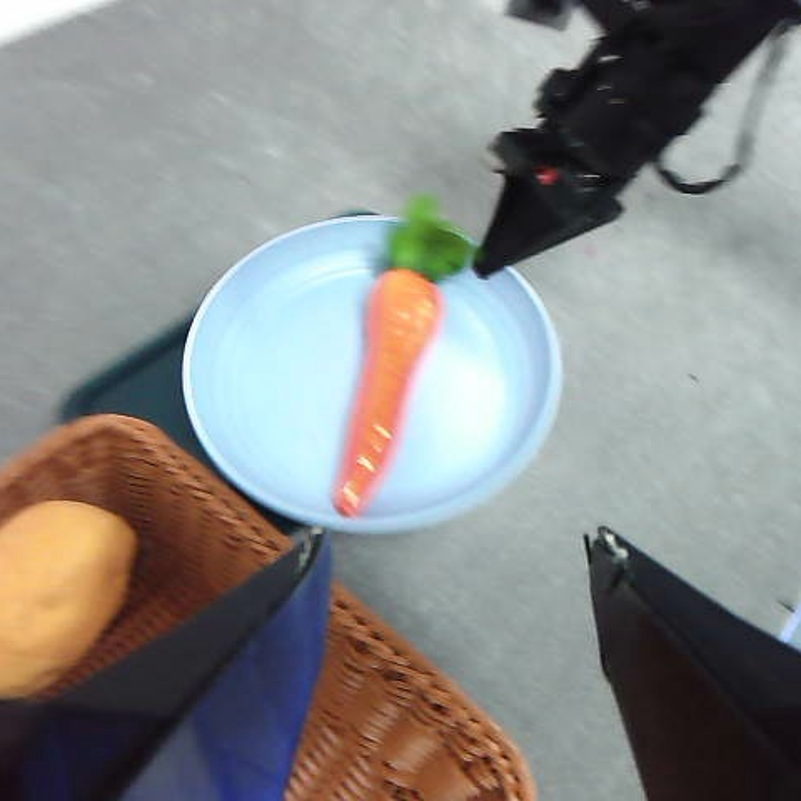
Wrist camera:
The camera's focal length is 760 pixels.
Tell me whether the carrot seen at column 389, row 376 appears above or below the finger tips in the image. The carrot seen at column 389, row 376 appears above the finger tips in the image.
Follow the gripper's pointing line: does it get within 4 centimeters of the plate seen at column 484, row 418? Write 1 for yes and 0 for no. 0
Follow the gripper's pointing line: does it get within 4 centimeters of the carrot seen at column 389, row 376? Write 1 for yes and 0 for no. 0
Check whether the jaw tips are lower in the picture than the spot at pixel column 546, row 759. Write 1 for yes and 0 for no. 0.
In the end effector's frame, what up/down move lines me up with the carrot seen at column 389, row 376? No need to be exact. Go 7 centimeters down.
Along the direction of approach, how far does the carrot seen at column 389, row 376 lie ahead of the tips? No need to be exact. Close to 31 centimeters.
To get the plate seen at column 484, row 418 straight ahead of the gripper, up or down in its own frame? You'd move down.
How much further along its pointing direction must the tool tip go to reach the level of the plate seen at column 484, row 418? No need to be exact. Close to 33 centimeters.
